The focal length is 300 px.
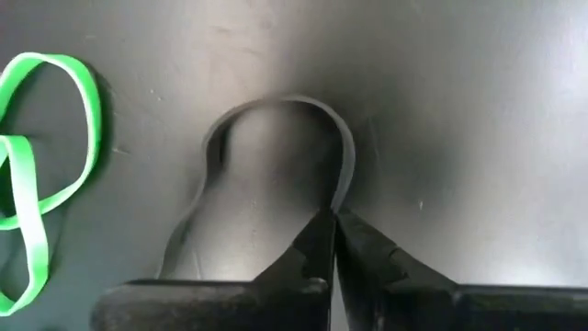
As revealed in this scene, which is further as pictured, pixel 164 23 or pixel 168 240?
pixel 168 240

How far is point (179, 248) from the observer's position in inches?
4.94

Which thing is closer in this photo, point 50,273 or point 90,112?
point 90,112

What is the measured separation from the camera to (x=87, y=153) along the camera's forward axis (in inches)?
4.56

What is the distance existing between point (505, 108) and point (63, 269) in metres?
0.19

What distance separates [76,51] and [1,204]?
0.07 metres

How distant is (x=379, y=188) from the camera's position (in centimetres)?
11.6

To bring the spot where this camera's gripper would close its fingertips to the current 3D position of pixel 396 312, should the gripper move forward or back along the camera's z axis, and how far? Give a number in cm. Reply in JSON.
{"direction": "back", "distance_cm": 6.3}

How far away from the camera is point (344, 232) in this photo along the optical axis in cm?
8.3

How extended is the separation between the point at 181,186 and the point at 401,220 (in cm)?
8.9

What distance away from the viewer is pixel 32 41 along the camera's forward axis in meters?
0.11

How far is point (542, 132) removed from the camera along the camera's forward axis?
0.11m

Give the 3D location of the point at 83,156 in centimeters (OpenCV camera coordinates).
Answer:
(-8.5, -0.5, 11.7)

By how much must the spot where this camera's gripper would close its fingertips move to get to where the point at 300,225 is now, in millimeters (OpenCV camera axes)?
(-8, 4, 11)

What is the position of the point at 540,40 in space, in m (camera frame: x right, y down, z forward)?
(0.085, -0.045, 0.103)

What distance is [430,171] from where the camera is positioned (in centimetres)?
11.4

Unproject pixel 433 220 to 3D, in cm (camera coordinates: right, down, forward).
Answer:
(5.5, 2.1, 11.9)

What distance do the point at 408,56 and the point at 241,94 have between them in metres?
0.06

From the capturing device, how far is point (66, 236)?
126 mm

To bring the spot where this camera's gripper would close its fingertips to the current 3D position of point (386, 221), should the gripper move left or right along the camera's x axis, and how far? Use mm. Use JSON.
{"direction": "right", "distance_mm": 26}

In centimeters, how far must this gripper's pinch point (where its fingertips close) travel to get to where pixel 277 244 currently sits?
2.6

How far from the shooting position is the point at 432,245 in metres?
0.12

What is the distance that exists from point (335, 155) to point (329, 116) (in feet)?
0.05

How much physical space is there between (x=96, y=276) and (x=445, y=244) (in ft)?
0.49
